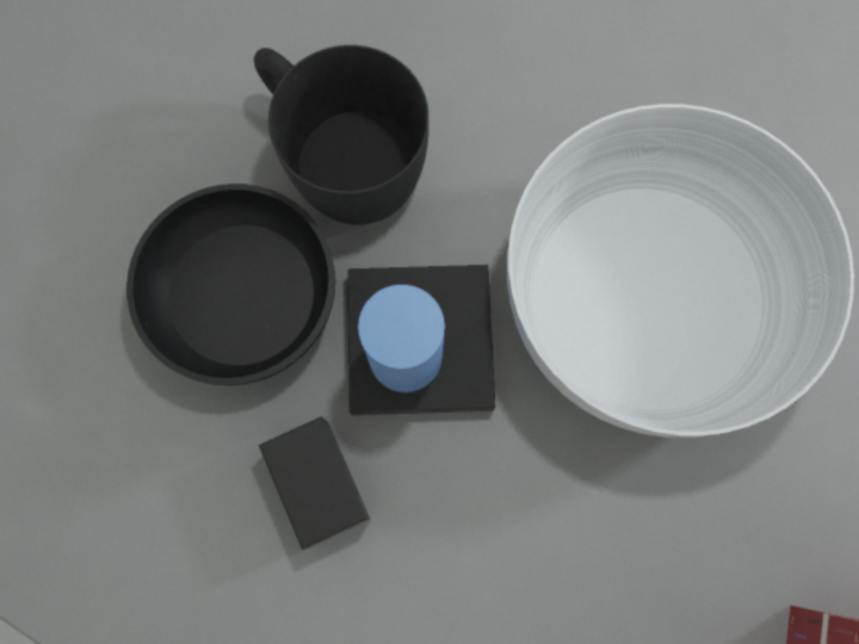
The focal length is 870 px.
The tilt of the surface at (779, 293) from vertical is 29 deg.
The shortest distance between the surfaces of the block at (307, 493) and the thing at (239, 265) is 26 mm.
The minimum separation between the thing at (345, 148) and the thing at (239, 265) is 5 mm.
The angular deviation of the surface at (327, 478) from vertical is 90 deg.
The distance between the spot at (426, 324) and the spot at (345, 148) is 141 mm.
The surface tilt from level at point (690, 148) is 75 deg.
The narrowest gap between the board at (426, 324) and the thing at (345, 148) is 24 mm.
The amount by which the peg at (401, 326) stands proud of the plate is 67 mm.
